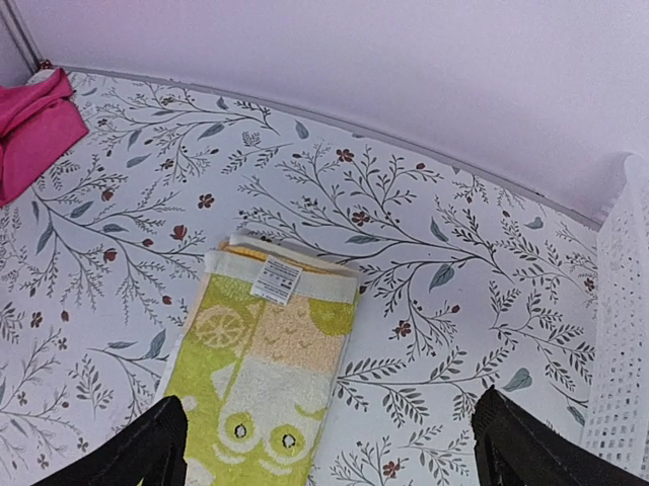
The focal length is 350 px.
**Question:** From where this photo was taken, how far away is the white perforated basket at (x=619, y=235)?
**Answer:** 0.25 m

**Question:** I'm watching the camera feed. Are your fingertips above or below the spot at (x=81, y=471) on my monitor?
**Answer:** Above

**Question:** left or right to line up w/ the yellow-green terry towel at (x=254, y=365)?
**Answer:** Left

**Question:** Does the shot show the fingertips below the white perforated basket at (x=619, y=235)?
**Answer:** Yes

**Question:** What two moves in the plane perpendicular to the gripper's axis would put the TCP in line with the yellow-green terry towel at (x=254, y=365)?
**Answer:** 0.05 m to the left / 0.10 m down

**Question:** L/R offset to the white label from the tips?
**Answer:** 0.04 m to the left

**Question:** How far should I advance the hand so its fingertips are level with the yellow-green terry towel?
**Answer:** 0.12 m

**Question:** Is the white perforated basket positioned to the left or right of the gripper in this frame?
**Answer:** Right

